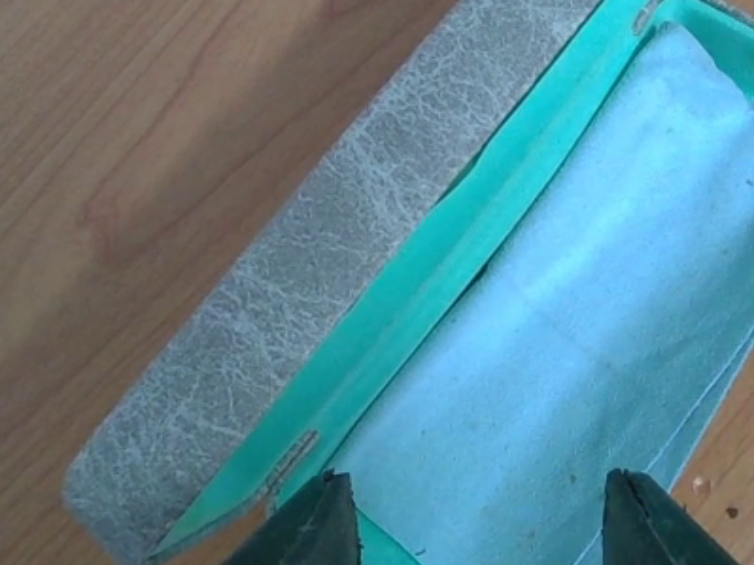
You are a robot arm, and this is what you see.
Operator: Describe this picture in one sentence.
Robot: An open case with a teal inside and a mottled grey outside lies on a brown wood-grain surface, with a folded light blue cloth in it and two dark gripper tips at the bottom edge.
Operator: Where does the case at (380, 212) sit, left or right, with respect to the gripper?
Robot: Left
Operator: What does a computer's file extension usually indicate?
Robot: The type of file
Operator: How far forward must the end effector still travel before its fingertips draw even with the case at (380, 212)?
Robot: 1.0 inches
Operator: Robot, how far up or down in your own frame do you need to shift to line up with the case at (380, 212)?
Robot: 1.3 inches up
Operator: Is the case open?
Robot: Yes, the case is open.
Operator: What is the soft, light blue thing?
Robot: It looks like a folded cloth.
